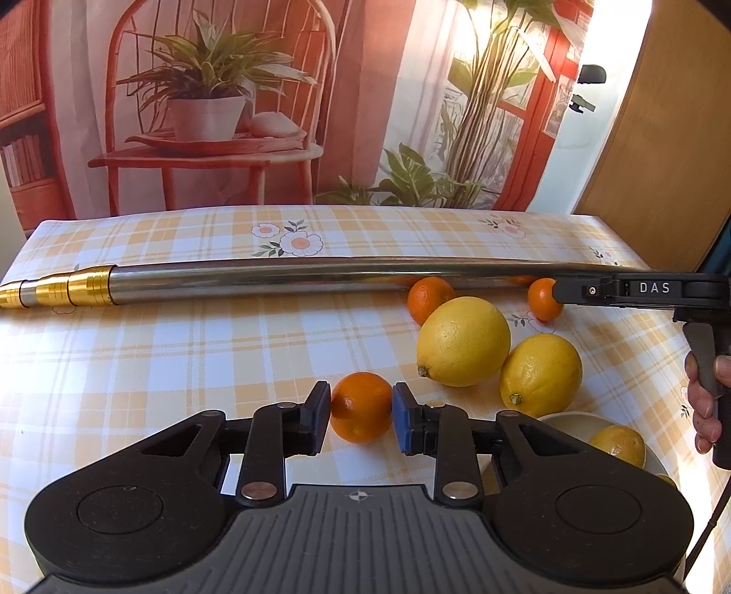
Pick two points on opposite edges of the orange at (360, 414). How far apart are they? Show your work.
Physical size: about 3.4 cm
Opposite edges: (360, 444), (361, 371)
Apparent size = sqrt((361 - 360)^2 + (444 - 371)^2) = 73 px
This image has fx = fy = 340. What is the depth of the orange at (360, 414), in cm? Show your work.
Depth = focal length * physical size / apparent size = 340 * 3.4 / 73 = 15.8 cm
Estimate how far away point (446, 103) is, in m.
0.541
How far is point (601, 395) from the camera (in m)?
0.229
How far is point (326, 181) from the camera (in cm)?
63.6
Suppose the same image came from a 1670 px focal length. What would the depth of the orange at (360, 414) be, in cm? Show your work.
Depth = focal length * physical size / apparent size = 1670 * 3.4 / 73 = 77.8 cm
